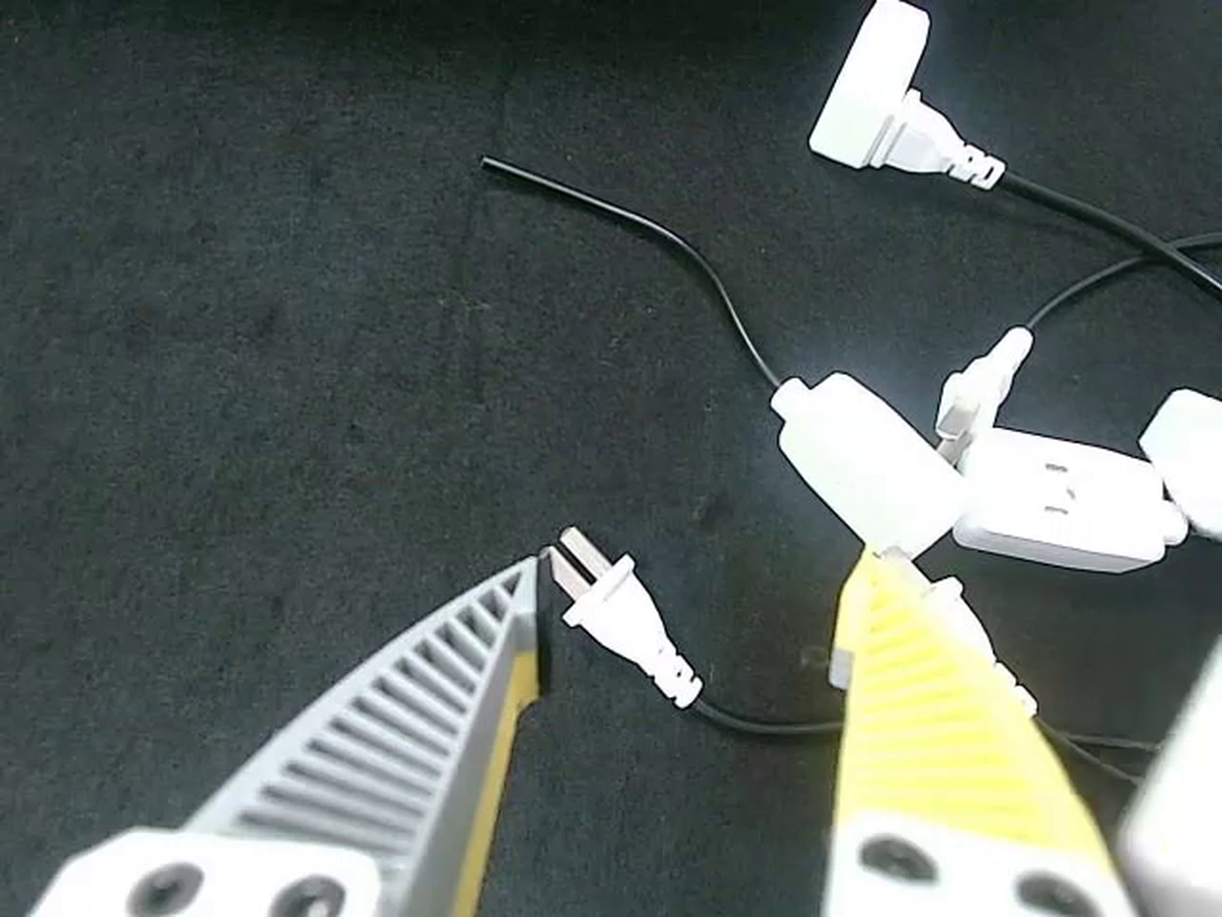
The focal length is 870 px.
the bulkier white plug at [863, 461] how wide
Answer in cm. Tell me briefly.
About 3.1 cm.
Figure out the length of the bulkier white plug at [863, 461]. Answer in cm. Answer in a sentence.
It's 5.7 cm long.
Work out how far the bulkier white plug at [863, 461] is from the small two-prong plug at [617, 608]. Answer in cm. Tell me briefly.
About 7.4 cm, straight-line.
